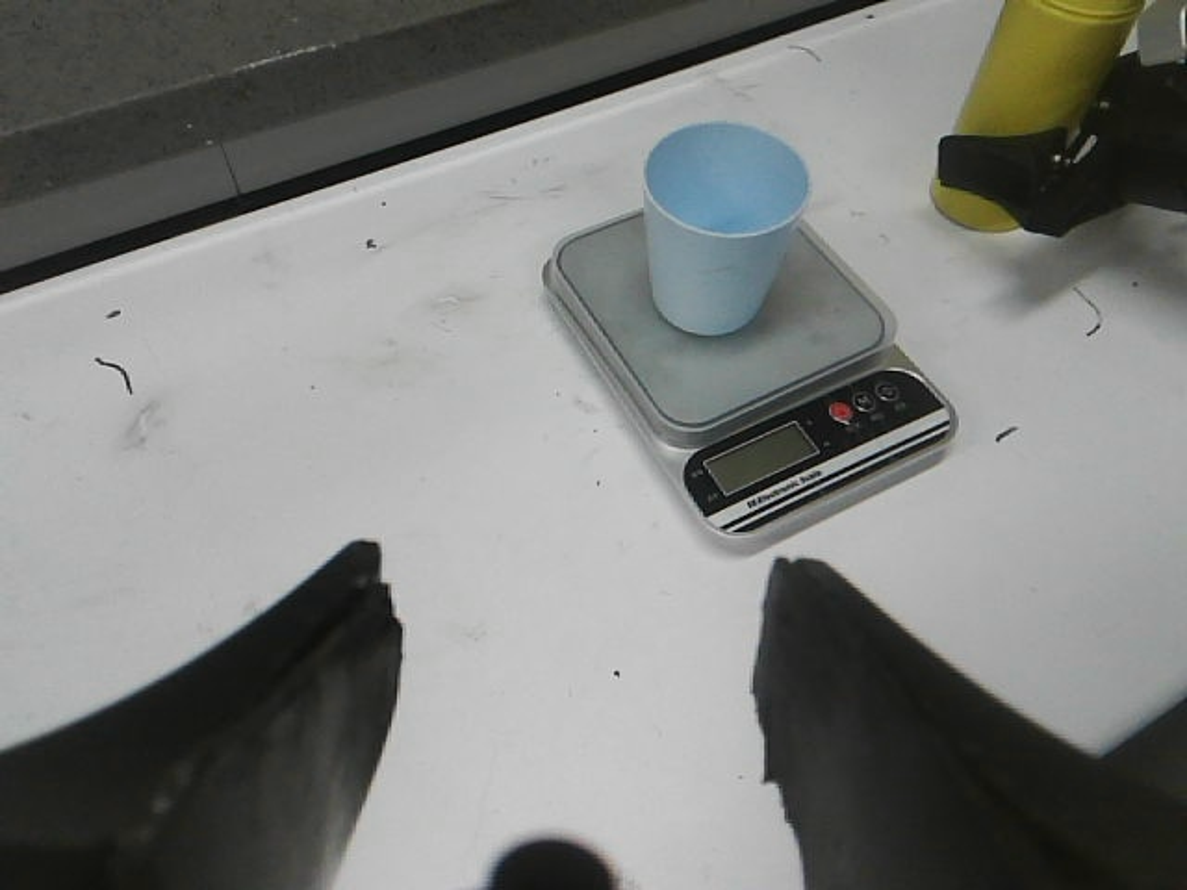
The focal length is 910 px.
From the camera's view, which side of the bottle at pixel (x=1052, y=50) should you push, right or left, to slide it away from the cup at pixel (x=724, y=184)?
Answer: Left
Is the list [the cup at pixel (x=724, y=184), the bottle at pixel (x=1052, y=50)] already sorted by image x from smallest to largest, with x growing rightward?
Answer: Yes
